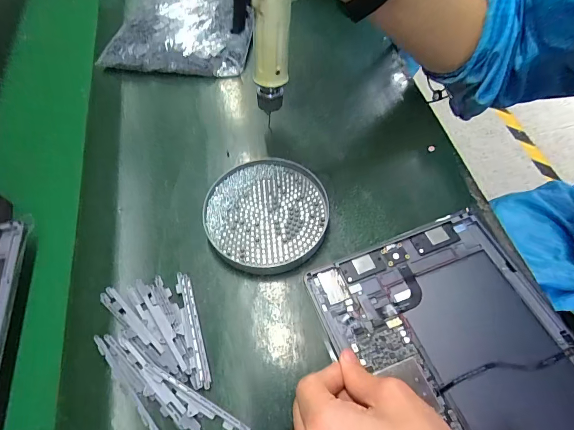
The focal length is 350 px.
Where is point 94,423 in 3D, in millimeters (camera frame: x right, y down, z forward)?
(-143, 155, 255)

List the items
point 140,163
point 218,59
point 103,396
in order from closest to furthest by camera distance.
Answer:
point 103,396 < point 140,163 < point 218,59

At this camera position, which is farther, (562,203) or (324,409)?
(562,203)

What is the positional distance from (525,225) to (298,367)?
0.354 meters

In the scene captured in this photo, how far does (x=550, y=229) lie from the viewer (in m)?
0.443

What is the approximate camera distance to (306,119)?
0.416 metres

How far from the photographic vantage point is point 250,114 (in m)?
0.417

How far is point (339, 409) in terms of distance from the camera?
20.0 centimetres

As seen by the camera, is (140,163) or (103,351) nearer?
(103,351)

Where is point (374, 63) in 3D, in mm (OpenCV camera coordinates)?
(113, -196, 466)

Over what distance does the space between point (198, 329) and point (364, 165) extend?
9.14 inches

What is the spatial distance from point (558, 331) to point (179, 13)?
1.697 ft

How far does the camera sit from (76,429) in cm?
25.3

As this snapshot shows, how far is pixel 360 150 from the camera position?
391 mm

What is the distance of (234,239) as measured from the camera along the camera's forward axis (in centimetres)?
32.3

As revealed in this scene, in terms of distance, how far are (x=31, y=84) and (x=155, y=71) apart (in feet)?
1.468

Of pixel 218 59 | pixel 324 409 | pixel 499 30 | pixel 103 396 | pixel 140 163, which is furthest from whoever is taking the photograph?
pixel 218 59

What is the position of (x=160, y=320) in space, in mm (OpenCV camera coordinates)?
(-105, 87, 287)

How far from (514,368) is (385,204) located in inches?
6.38

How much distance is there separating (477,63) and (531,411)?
29.9cm

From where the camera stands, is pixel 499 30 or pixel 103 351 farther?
pixel 499 30

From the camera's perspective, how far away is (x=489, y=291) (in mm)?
301

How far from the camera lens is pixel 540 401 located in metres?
0.260
